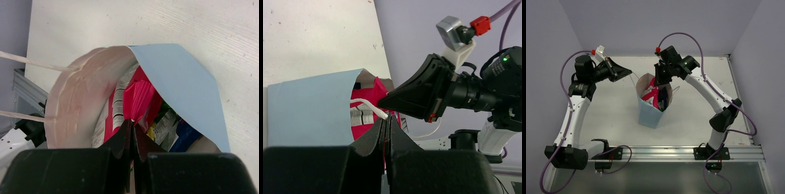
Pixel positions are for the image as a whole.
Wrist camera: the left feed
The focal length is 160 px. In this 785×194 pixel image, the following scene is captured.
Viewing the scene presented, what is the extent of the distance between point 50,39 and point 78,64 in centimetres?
43.9

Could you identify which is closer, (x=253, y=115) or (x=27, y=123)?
(x=253, y=115)

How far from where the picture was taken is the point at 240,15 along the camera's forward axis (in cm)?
29.7

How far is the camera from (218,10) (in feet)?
1.013

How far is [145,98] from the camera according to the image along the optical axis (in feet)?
0.465

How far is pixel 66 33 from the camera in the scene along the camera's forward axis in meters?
0.480

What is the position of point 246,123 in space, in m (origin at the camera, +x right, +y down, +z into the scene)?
(0.243, 0.051, 0.336)

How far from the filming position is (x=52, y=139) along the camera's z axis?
0.187 m

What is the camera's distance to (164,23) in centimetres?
35.6

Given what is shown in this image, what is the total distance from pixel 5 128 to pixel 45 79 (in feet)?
1.155

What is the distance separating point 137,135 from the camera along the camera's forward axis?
9.9 cm

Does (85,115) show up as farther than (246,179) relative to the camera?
Yes

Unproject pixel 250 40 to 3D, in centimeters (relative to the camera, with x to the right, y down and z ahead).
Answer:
(22.4, -11.2, 30.0)

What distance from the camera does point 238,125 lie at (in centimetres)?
34.4

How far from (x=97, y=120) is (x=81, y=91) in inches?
2.35

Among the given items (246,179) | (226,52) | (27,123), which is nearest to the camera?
(246,179)

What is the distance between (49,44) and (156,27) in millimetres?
364
